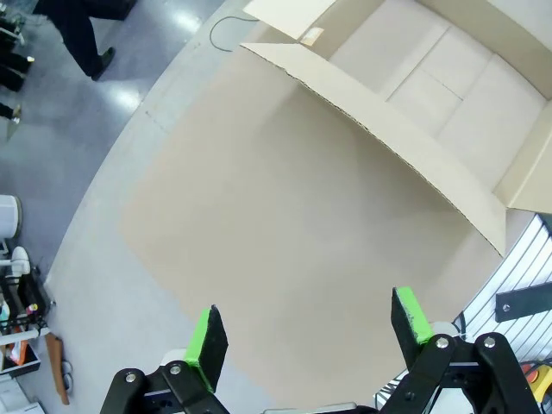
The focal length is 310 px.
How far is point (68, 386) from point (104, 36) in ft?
9.337

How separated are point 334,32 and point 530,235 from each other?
0.547m

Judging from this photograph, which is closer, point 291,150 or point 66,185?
point 291,150

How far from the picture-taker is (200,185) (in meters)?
0.548

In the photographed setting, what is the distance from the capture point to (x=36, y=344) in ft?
6.723

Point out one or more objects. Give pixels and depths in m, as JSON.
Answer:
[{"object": "box", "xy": [449, 78], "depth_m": 0.421}]

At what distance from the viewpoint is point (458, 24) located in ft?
1.349

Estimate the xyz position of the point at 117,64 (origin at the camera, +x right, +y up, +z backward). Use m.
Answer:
(-1.106, 1.036, -1.841)

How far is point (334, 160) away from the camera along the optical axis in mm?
476

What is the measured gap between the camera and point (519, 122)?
38.0cm

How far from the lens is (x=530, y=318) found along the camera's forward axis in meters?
0.470

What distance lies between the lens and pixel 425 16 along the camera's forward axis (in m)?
0.432

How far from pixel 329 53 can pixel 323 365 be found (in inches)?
20.35

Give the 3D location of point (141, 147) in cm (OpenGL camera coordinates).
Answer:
(-77.9, 37.6, -169.5)

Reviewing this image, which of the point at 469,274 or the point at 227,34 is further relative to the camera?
the point at 227,34

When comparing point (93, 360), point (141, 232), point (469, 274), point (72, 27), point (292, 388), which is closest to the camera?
point (469, 274)

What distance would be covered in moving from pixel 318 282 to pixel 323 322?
65mm

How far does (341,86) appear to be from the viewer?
1.062 ft
